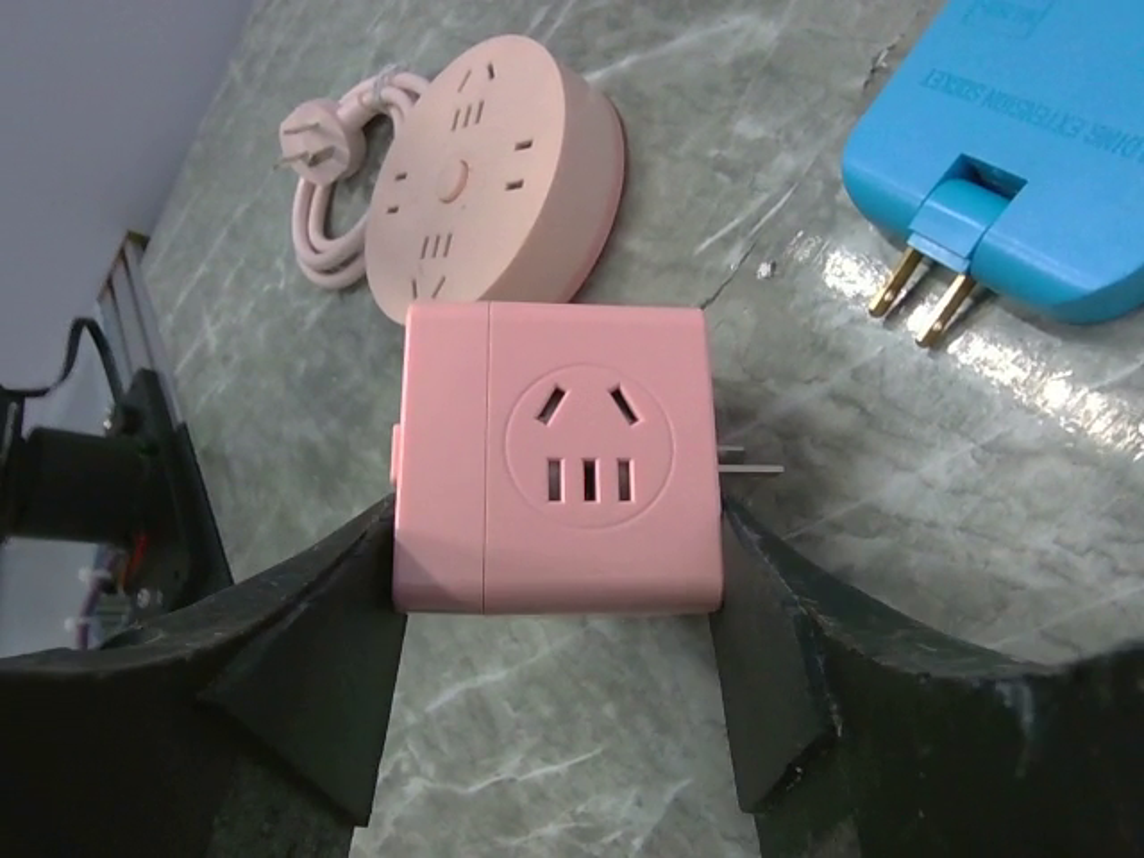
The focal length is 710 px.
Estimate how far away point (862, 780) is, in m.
0.06
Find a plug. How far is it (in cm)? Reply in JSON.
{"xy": [558, 454], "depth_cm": 12.9}
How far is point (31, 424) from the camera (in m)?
0.65
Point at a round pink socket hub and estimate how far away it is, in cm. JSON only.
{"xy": [497, 188], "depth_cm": 21.2}
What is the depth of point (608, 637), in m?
0.19
